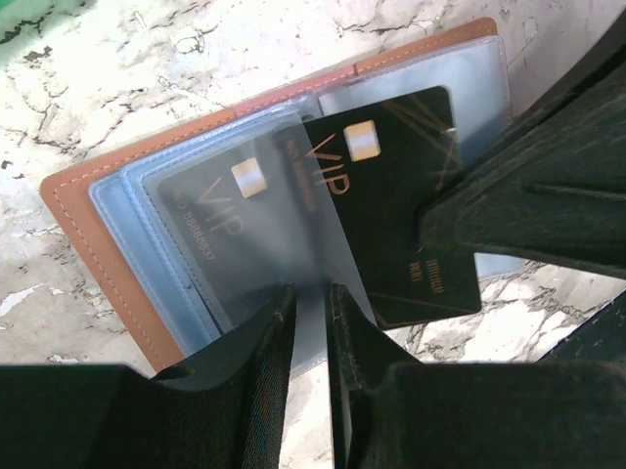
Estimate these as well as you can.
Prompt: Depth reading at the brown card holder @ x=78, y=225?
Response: 12.4 cm

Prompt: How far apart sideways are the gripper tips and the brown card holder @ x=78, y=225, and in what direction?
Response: 6.7 cm left

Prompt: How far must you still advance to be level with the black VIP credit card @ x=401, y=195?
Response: 2.1 cm

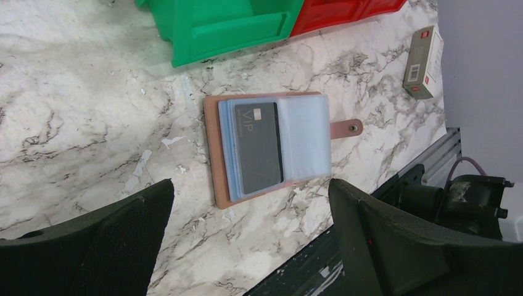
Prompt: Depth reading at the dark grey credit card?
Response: 26.7 cm

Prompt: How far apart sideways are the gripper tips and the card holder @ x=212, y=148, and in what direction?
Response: 3.8 cm left

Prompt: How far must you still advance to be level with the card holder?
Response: 7.3 cm

